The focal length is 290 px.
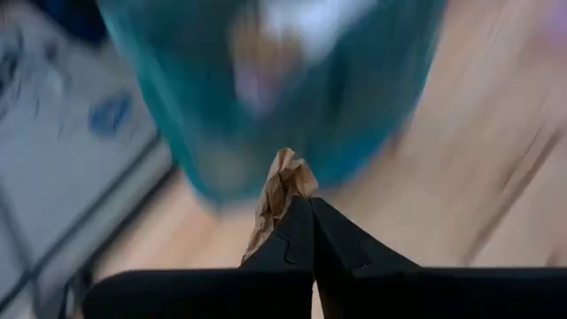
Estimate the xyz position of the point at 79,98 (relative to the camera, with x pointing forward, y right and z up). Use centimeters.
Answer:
(184.7, -134.4, 41.5)

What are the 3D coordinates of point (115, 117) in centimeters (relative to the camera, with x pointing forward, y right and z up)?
(168.0, -100.4, 26.6)

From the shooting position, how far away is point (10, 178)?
5.757ft

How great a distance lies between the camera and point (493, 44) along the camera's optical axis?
368 mm

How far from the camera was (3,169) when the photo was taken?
180.9cm

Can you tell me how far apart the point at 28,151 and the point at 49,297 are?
1.932 meters

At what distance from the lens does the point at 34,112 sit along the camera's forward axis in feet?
6.332

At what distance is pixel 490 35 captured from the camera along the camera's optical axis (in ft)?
1.229

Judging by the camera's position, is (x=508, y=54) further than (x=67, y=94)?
No

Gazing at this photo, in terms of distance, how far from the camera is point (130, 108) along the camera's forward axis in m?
1.668

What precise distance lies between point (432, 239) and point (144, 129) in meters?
1.589

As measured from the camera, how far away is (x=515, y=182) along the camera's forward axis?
0.306 metres

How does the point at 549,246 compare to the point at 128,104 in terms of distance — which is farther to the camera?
the point at 128,104

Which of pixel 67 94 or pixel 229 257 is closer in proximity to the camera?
pixel 229 257

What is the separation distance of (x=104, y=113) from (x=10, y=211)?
2.522ft

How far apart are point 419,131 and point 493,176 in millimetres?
93

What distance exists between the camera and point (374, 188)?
0.345 metres

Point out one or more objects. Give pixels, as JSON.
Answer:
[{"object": "brown paper wad", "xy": [282, 181]}, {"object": "teal bag", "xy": [267, 89]}]
